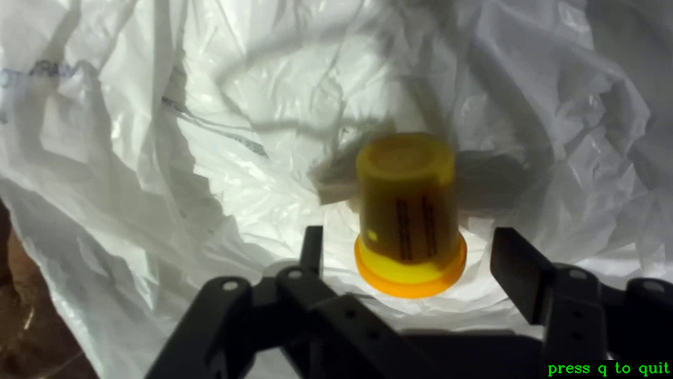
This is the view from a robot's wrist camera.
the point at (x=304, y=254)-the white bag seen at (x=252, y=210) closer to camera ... The point at (x=304, y=254)
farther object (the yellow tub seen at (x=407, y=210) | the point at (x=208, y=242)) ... The point at (x=208, y=242)
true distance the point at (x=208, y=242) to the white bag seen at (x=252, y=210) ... 3 cm
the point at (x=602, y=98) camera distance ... 13 cm
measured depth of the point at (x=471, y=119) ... 15 cm
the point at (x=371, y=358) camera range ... 8 cm
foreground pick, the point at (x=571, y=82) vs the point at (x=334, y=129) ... The point at (x=571, y=82)
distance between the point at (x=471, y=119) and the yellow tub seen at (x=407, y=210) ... 4 cm
